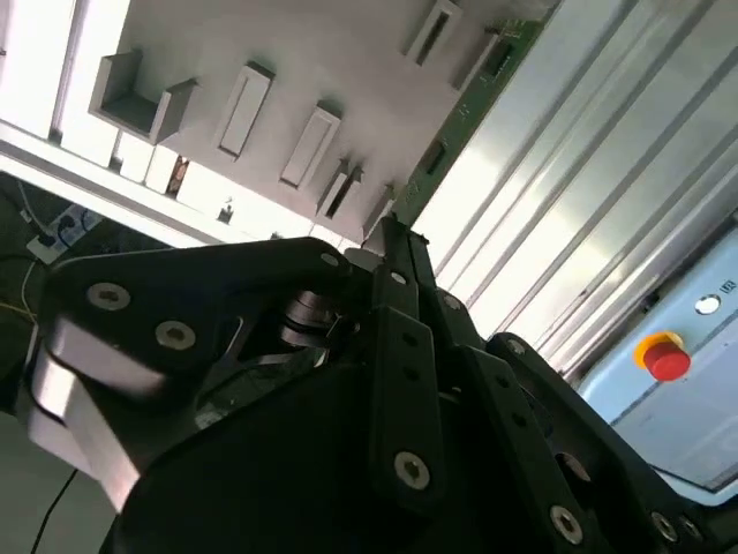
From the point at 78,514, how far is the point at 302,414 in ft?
5.063

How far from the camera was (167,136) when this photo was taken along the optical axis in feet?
0.911

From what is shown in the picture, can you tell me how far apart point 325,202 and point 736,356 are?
34.9cm

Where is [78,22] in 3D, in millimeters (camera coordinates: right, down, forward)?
(-171, -149, 268)

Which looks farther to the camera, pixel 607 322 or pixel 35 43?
pixel 607 322

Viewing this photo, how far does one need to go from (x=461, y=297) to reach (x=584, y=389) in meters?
0.131

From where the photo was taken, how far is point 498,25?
26.6cm

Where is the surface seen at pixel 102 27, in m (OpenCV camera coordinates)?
(-0.158, -0.147, 0.269)

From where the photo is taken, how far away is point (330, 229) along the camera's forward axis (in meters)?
0.329

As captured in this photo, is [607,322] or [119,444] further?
[607,322]

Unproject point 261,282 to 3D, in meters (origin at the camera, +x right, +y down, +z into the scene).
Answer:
(-0.023, 0.002, 0.098)

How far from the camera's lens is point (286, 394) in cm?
7.7

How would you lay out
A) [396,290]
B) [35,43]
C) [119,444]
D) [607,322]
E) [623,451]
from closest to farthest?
[119,444] → [623,451] → [396,290] → [35,43] → [607,322]

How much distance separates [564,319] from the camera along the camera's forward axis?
0.382 meters

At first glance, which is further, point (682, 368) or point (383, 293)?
point (682, 368)

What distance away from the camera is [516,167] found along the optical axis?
315mm

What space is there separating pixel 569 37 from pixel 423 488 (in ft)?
0.973

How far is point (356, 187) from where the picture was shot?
292 mm

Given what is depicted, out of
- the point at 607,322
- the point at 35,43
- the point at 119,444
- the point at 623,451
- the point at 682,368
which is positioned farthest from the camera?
the point at 607,322

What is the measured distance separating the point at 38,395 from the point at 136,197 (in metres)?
0.278

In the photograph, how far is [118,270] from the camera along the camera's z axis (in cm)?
8.0

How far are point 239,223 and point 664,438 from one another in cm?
41.5

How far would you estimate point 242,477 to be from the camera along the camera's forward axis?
0.201 feet
